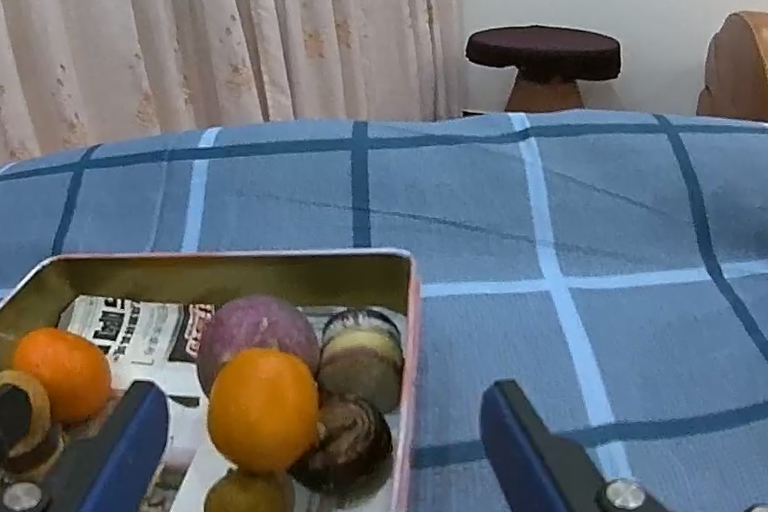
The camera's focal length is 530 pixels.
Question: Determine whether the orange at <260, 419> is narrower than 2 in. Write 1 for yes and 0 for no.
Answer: 1

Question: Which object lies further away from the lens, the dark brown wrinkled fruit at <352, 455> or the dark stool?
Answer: the dark stool

